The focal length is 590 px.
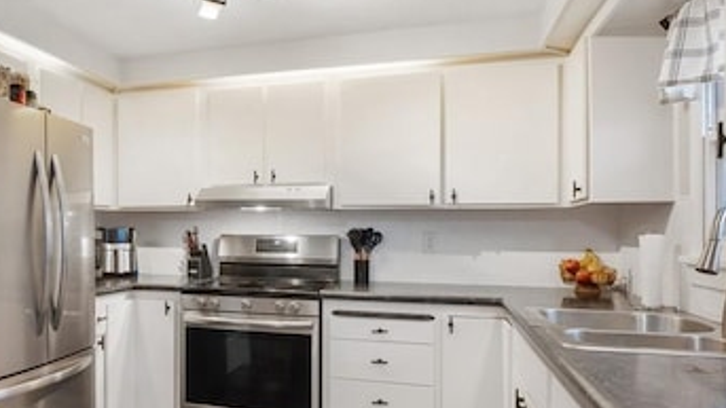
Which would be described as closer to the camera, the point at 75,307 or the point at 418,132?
the point at 75,307

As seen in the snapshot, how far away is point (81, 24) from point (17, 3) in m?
0.38

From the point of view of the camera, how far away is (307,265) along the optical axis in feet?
11.8

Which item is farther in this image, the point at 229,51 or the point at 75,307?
the point at 229,51

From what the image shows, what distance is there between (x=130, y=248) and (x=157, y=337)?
2.54 feet

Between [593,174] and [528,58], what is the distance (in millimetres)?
852

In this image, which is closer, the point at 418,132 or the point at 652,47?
the point at 652,47

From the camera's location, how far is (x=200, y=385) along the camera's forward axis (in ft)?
9.96

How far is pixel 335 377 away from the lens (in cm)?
298

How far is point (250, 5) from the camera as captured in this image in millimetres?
2940

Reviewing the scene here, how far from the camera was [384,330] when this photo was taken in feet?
9.75

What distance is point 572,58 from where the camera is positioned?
10.7 feet

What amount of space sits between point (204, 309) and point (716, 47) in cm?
238

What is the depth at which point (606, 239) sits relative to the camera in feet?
11.6

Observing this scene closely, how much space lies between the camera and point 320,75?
352cm

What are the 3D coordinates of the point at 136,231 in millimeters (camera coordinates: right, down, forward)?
(-1591, 187, 3883)

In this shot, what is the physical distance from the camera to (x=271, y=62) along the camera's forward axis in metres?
3.49

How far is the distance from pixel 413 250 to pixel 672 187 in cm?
134

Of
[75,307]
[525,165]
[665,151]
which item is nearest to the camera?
[75,307]

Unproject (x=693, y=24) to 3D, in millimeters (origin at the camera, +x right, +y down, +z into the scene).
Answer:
(1056, -580, 2301)

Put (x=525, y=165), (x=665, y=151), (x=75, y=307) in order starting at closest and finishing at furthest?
1. (x=75, y=307)
2. (x=665, y=151)
3. (x=525, y=165)

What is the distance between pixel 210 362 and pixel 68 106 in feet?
5.43

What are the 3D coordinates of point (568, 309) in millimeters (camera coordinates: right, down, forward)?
(773, 428, 2484)
